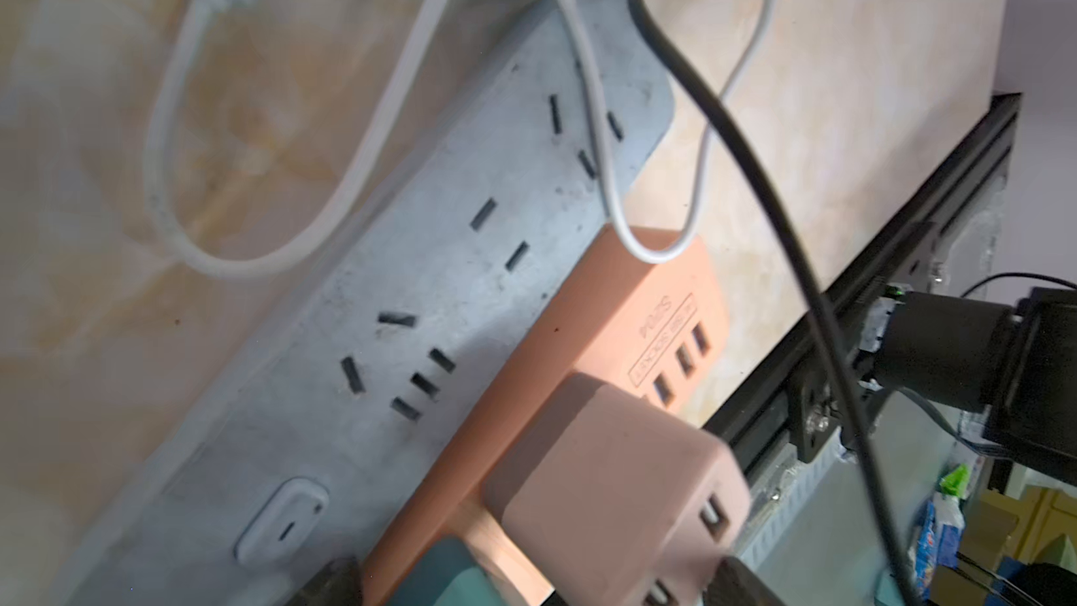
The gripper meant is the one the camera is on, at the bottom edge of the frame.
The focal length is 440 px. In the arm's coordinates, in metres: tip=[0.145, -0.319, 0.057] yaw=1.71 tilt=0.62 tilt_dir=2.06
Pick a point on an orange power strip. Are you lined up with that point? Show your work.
Orange power strip: pixel (632, 301)
Going straight down, the gripper lands at: (522, 589)
Offset right in the image ≈ 0.051 m
Offset up in the image ≈ 0.051 m
Image right, in the arm's axes = (cos(yaw), sin(yaw)) = (cos(1.71), sin(1.71)) = (-0.139, 0.990)
Image up, in the arm's axes = (-sin(yaw), cos(yaw)) = (-0.990, -0.139)
Move = offset right × image right + offset up × image up = 0.051 × (-0.139, 0.990) + 0.051 × (-0.990, -0.139) = (-0.058, 0.043) m
New position = tip + move = (0.145, -0.319) + (-0.058, 0.043) = (0.087, -0.276) m
Distance to move = √((-0.058)² + 0.043²) = 0.072 m
Lined up (within 0.02 m)? 0.072 ≥ 0.02, so no
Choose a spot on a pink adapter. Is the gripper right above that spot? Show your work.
Pink adapter: pixel (612, 504)
Going straight down, the gripper lands at: (522, 589)
Offset right in the image ≈ 0.016 m
Offset up in the image ≈ 0.019 m
Image right, in the arm's axes = (cos(yaw), sin(yaw)) = (cos(1.71), sin(1.71)) = (-0.139, 0.990)
Image up, in the arm's axes = (-sin(yaw), cos(yaw)) = (-0.990, -0.139)
Move = offset right × image right + offset up × image up = 0.016 × (-0.139, 0.990) + 0.019 × (-0.990, -0.139) = (-0.021, 0.013) m
New position = tip + move = (0.145, -0.319) + (-0.021, 0.013) = (0.124, -0.306) m
Distance to move = √((-0.021)² + 0.013²) = 0.025 m
Lined up (within 0.02 m)? 0.025 ≥ 0.02, so no
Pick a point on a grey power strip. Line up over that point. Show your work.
Grey power strip: pixel (435, 286)
Going straight down, the gripper lands at: (522, 589)
Offset right in the image ≈ -0.008 m
Offset up in the image ≈ 0.060 m
Image right, in the arm's axes = (cos(yaw), sin(yaw)) = (cos(1.71), sin(1.71)) = (-0.139, 0.990)
Image up, in the arm's axes = (-sin(yaw), cos(yaw)) = (-0.990, -0.139)
Move = offset right × image right + offset up × image up = -0.008 × (-0.139, 0.990) + 0.060 × (-0.990, -0.139) = (-0.058, -0.016) m
New position = tip + move = (0.145, -0.319) + (-0.058, -0.016) = (0.087, -0.335) m
Distance to move = √((-0.058)² + (-0.016)²) = 0.060 m
Already lined up (within 0.02 m)? 0.060 ≥ 0.02, so no
